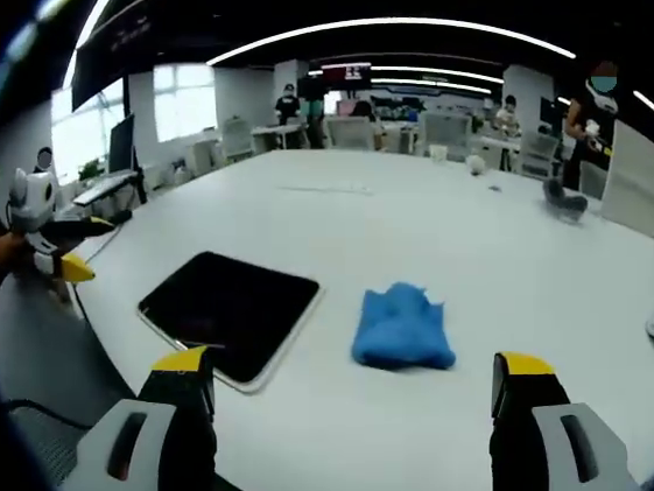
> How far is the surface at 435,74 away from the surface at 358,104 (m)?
3.780 m
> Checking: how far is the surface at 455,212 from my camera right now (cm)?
47.8 cm
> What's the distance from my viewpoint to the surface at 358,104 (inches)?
89.0 in
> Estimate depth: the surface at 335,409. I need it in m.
0.166 m
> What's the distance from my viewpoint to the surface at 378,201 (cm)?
54.8 cm
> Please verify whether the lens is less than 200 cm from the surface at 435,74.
No
